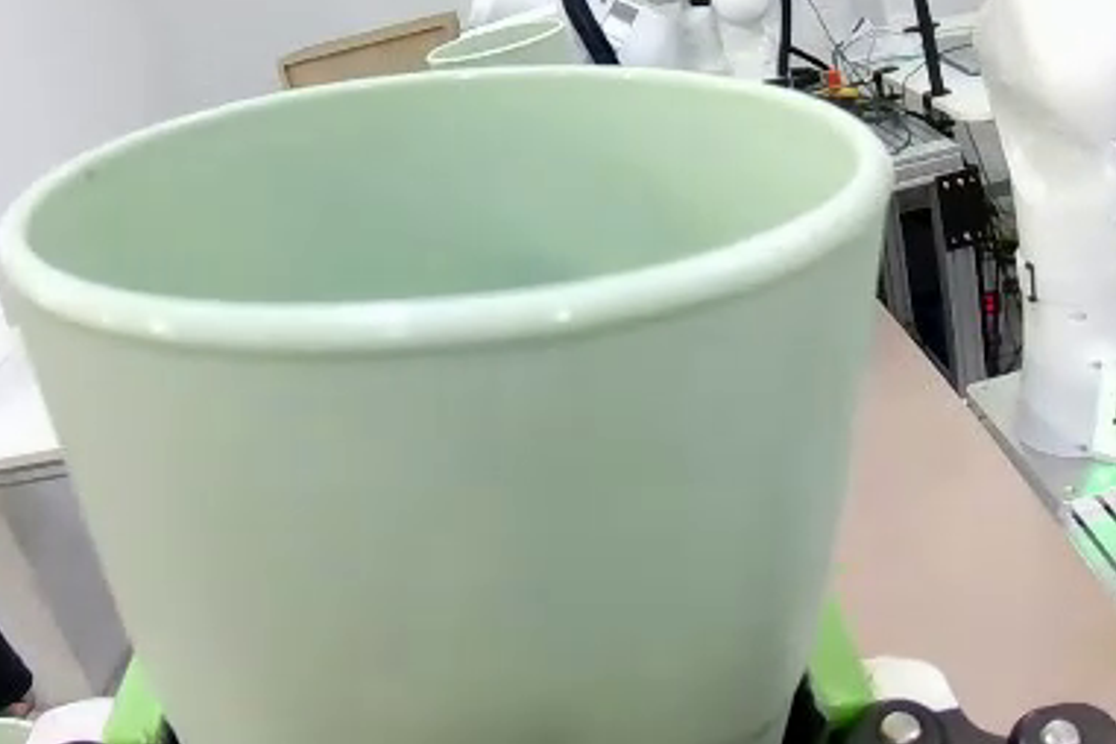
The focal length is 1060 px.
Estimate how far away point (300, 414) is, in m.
0.067
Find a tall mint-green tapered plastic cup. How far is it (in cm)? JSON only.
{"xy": [449, 382], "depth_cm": 6.5}
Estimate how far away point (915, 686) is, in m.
0.105
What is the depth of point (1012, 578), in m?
0.524
